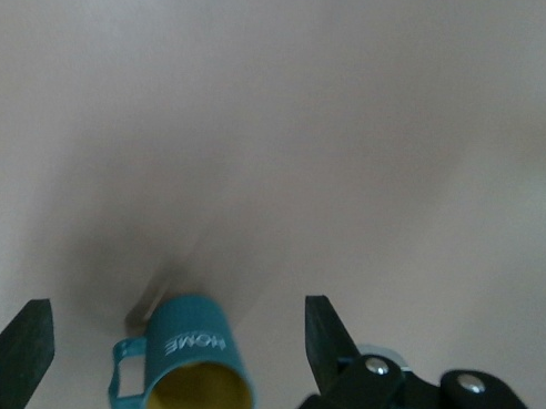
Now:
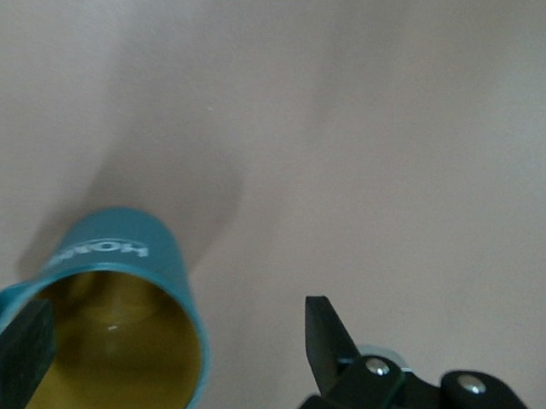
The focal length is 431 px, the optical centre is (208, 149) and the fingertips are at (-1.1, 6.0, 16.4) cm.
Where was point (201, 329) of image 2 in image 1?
[250, 381]
